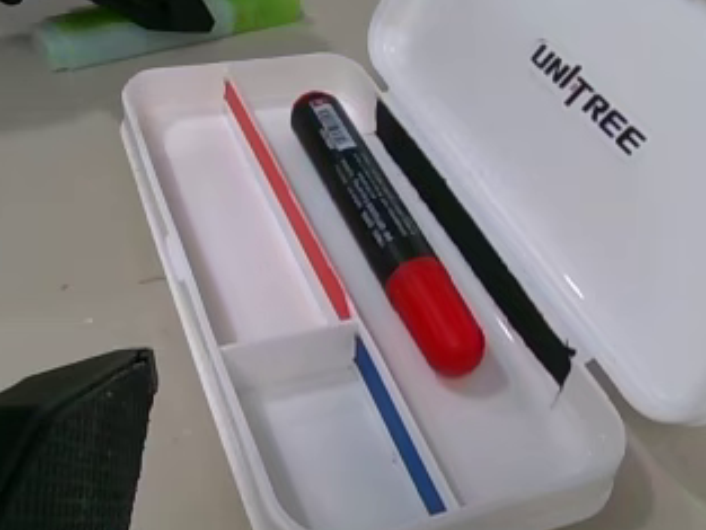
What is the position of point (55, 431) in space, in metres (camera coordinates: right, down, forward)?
(-0.025, 0.014, 0.075)

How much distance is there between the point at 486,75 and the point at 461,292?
0.076 meters

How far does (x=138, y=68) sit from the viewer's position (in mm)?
353

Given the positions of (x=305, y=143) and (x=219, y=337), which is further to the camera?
(x=305, y=143)

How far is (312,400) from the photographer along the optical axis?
21.7cm

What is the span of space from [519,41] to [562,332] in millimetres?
96

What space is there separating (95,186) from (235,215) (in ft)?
0.169

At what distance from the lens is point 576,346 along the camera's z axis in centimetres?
22.8

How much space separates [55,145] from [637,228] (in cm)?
19.5

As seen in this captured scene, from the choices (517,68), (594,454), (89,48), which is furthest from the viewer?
(89,48)

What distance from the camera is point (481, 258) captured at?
0.257 meters

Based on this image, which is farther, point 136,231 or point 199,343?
point 136,231

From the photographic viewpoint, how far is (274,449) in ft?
0.676

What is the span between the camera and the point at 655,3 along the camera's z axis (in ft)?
0.775

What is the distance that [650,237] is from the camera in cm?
22.3

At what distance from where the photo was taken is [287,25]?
1.281 ft

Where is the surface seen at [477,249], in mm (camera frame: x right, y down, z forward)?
(36, -4, 260)

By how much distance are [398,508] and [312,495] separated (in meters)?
0.019

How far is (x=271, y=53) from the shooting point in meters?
0.369

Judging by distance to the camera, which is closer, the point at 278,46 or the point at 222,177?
the point at 222,177

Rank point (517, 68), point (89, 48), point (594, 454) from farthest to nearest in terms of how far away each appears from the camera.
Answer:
point (89, 48) > point (517, 68) > point (594, 454)

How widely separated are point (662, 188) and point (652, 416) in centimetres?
5.8

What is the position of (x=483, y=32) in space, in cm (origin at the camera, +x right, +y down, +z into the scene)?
(4.2, -7.4, 28.7)
